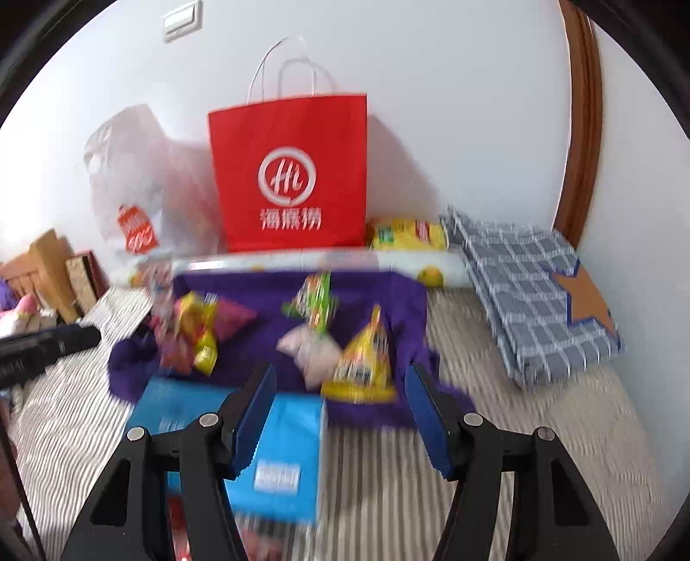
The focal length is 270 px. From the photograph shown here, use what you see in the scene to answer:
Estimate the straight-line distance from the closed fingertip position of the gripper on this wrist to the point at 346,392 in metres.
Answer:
0.105

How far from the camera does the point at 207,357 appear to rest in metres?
0.243

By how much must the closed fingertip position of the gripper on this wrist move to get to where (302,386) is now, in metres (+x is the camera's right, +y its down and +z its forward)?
(-0.038, 0.046, 0.114)

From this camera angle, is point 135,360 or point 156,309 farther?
point 135,360

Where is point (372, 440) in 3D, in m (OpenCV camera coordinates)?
(0.027, 0.120, 0.202)

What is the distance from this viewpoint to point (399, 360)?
0.244m

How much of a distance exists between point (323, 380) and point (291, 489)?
0.121 metres

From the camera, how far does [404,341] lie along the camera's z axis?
10.11 inches

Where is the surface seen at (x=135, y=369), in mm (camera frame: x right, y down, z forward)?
(-222, 75, 215)

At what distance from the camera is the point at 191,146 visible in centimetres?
38.9

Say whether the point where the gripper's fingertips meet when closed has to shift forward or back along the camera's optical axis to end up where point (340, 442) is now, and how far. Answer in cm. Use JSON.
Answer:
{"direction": "forward", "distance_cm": 7.1}

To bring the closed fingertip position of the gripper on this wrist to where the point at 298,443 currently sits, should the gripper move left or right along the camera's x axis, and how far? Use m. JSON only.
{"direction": "left", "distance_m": 0.027}

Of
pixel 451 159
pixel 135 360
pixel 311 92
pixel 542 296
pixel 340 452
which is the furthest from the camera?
pixel 451 159

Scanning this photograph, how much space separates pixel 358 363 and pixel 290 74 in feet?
1.484

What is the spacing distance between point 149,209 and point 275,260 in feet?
0.775

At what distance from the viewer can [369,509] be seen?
0.151 m

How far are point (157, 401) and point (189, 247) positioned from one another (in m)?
0.308

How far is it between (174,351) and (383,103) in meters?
0.466

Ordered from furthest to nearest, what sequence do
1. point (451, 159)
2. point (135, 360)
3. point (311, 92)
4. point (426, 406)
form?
point (451, 159), point (311, 92), point (135, 360), point (426, 406)

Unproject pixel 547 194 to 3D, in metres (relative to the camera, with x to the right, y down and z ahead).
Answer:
(0.448, -0.228, 0.413)

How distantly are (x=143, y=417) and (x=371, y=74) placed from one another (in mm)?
533

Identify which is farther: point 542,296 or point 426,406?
point 542,296

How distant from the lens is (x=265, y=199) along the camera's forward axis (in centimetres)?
36.4

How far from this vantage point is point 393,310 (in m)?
0.312

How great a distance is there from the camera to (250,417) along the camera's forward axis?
81 millimetres

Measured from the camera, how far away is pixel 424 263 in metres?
0.365
